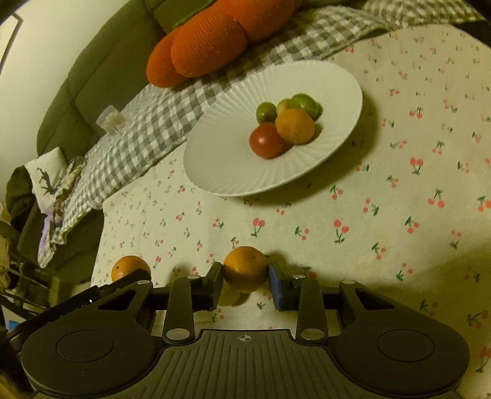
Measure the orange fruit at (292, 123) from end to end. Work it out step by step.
Actual size ~ 3.6 cm
Opposite edges: (282, 111), (308, 142)
Size in pixels = sqrt((308 - 282)**2 + (142 - 111)**2) = 40 px
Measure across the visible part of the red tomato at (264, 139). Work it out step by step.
Actual size ~ 3.5 cm
Opposite edges: (257, 127), (275, 157)
Size in pixels = sqrt((275 - 257)**2 + (157 - 127)**2) = 35 px
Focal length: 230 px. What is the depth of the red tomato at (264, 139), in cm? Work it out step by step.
Depth = focal length * actual size / size in pixels = 230 * 3.5 / 35 = 23.0 cm
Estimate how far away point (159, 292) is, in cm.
8.7
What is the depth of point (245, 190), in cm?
18.1
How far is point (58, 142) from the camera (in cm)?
86.7
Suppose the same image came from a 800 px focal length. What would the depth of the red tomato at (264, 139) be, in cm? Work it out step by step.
Depth = focal length * actual size / size in pixels = 800 * 3.5 / 35 = 80.0 cm
